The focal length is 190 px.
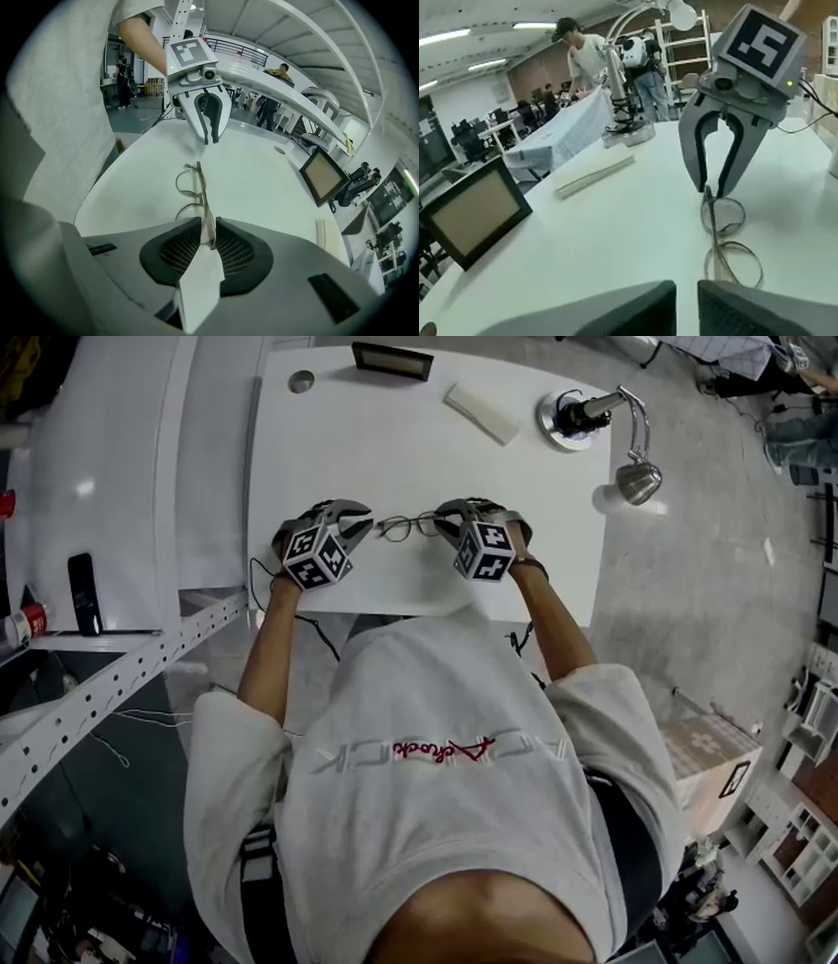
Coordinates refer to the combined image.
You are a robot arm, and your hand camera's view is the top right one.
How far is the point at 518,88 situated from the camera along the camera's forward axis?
20.620ft

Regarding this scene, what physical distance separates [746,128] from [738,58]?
0.073 metres

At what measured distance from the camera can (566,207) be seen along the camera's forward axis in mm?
325

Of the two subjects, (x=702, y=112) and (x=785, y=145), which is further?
(x=785, y=145)

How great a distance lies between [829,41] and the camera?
90.61 inches

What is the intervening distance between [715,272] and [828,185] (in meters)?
0.214

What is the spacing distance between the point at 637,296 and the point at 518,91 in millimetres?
7785

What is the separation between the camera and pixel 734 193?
0.233 metres

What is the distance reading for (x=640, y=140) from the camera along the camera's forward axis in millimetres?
497

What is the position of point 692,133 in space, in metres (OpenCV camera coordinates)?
(0.069, -0.038, 0.203)

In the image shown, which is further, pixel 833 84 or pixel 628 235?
pixel 833 84

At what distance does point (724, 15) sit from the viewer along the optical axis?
3.349 m

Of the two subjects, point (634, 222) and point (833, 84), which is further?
point (833, 84)

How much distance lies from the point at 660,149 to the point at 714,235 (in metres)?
0.270

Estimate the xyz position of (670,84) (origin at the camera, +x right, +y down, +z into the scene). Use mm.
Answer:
(886, -1923, 4161)

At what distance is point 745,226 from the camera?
18.0cm

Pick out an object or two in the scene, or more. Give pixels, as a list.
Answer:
- glasses (728, 253)

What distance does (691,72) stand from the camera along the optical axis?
160.55 inches
